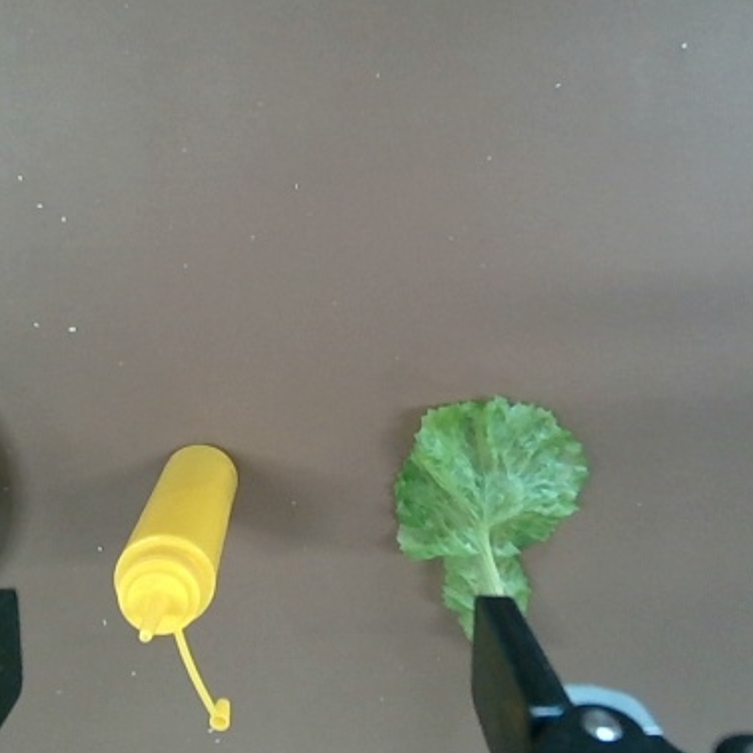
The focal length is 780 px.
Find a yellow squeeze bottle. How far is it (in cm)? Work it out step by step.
Position in the image: (164, 576)
Edge pixels: (114, 584), (214, 588)
Apparent size = √((214 - 114)² + (588 - 584)²) = 100 px
True size ≈ 4.6 cm
Depth = focal length × true size / apparent size = 780 × 4.6 / 100 = 35.9 cm
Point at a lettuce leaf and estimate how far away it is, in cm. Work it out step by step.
Position in the image: (492, 476)
Edge pixels: (444, 573), (528, 404)
Apparent size = √((528 - 444)² + (573 - 404)²) = 189 px
True size ≈ 12.0 cm
Depth = focal length × true size / apparent size = 780 × 12.0 / 189 = 49.5 cm
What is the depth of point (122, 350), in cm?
48.2
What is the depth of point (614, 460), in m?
0.486
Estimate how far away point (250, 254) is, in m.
0.468
